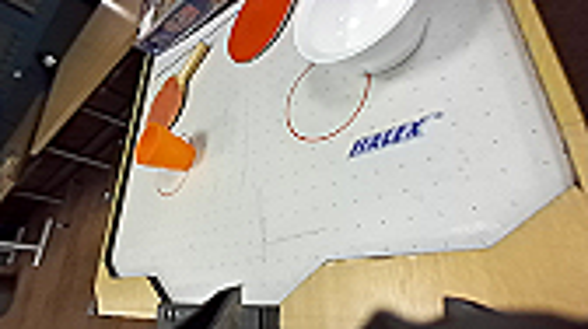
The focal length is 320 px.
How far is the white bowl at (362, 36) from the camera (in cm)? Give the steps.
Actual size ≈ 13.1 cm
Edges: (295, 36), (421, 36)
Size in the image = 421 - 295 = 126 px
Depth = focal length * actual size / size in the image = 320 * 13.1 / 126 = 33.3 cm
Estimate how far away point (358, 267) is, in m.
0.275
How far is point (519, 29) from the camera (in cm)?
26.0
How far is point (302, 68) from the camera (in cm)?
42.5
